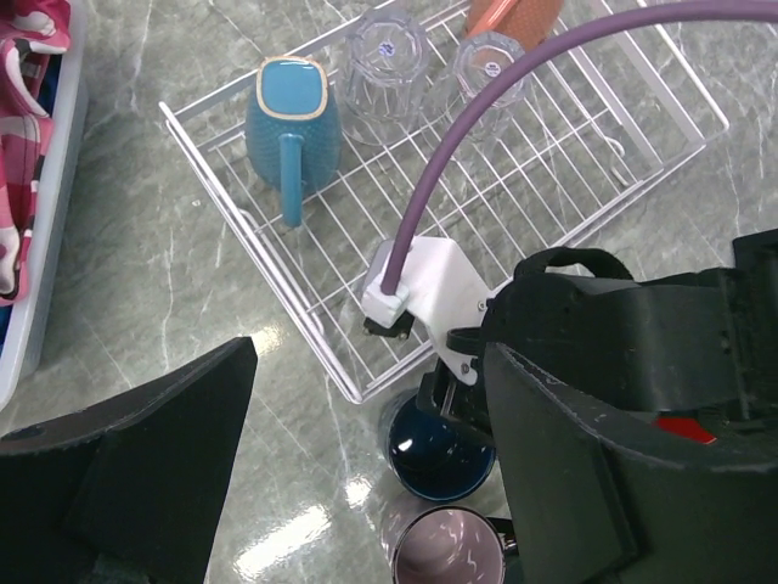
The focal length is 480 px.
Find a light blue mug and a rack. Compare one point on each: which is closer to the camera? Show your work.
Light blue mug: at (293, 122), depth ~ 33.4 cm
Rack: at (612, 116), depth ~ 55.5 cm
Comparison: 33.4 < 55.5
Answer: light blue mug
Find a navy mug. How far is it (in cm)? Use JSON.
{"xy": [435, 462], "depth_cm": 43.3}
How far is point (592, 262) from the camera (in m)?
0.203
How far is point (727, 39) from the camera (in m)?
0.603
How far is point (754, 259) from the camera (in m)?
0.175
